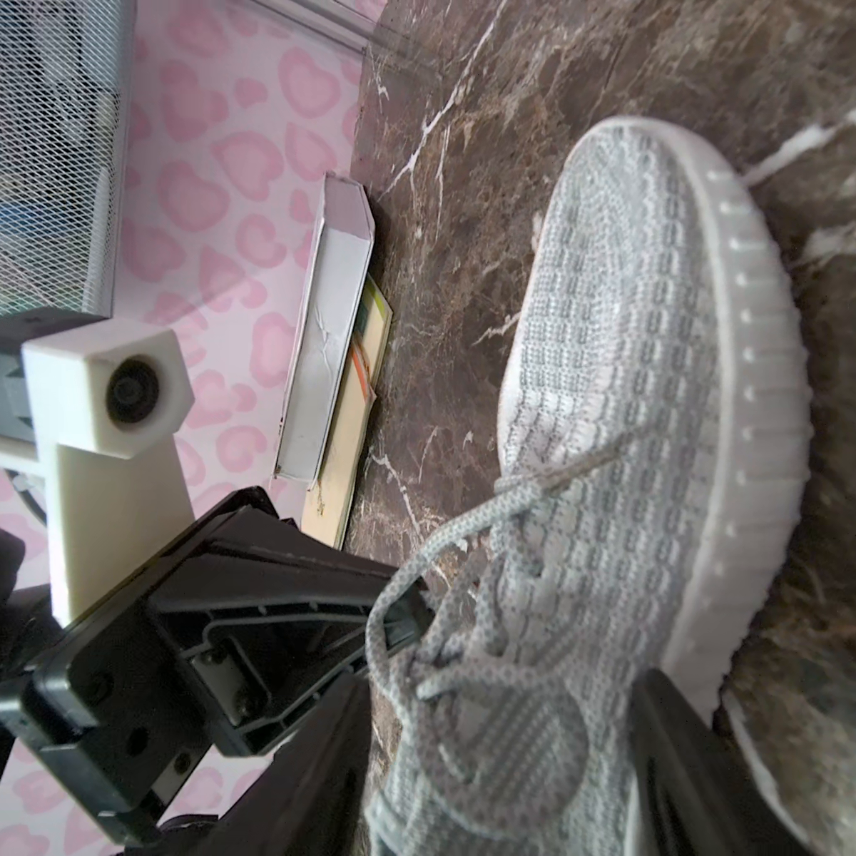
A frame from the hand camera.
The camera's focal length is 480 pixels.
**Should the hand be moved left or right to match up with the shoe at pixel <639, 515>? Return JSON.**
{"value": "right"}

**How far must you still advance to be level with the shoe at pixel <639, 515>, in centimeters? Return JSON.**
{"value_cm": 2.3}

